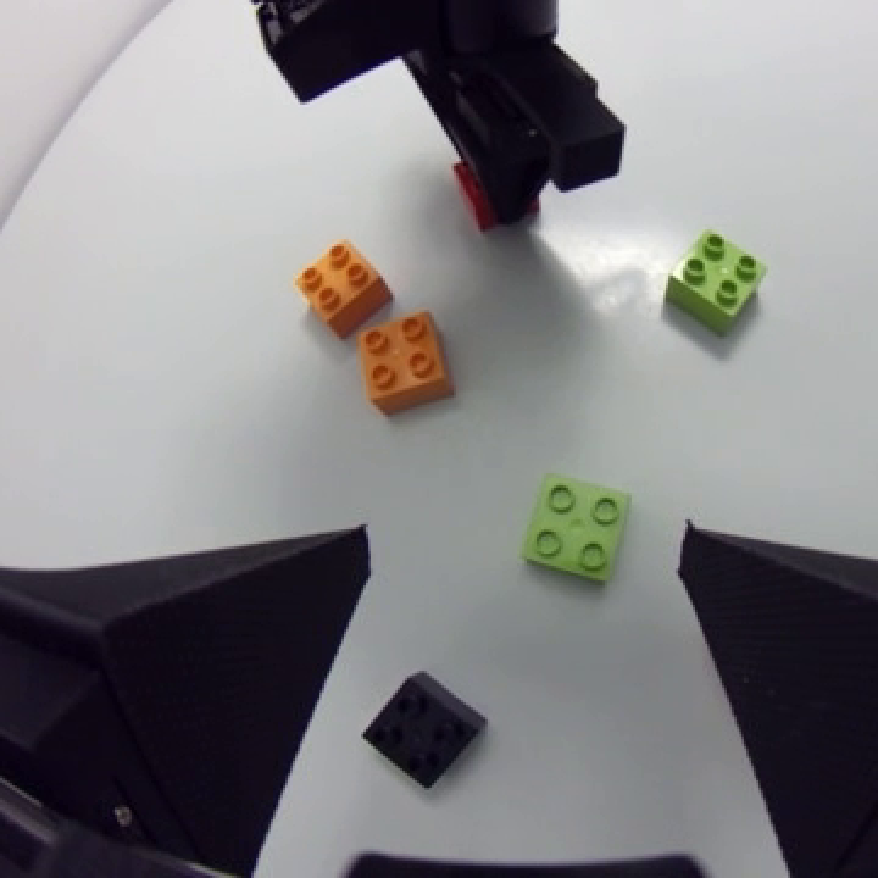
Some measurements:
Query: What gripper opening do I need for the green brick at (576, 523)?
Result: 3.2 centimeters
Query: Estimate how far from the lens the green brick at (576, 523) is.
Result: 18.4 centimeters
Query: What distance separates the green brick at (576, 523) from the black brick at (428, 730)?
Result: 9.1 centimeters
